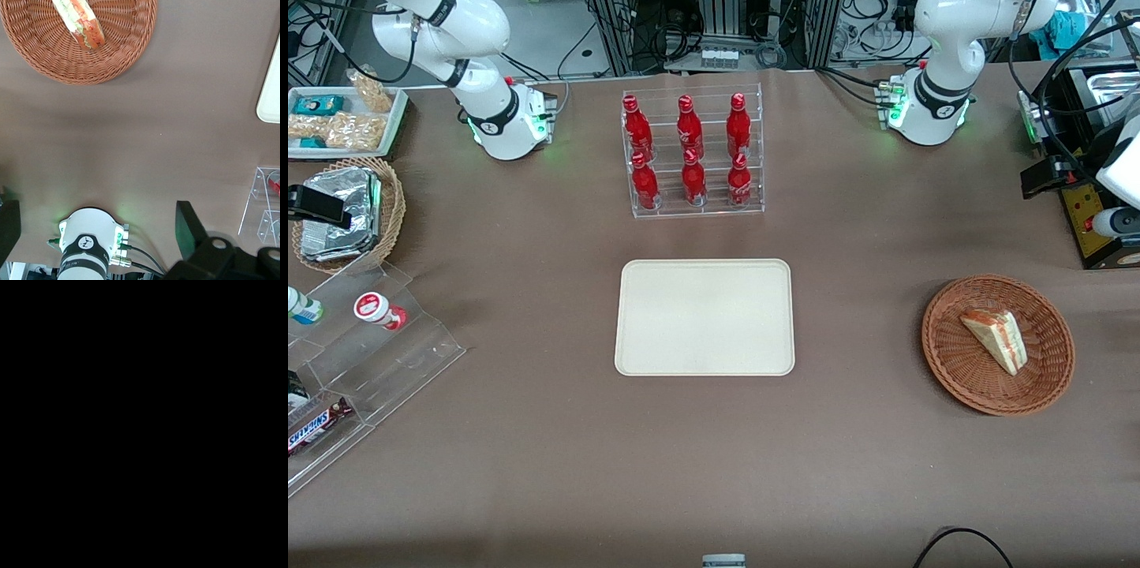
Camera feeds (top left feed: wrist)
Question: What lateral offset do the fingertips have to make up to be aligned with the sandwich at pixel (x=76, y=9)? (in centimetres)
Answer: Left: 5.9cm.

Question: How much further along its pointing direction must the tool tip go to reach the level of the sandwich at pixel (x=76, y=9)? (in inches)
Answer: 12.4in.

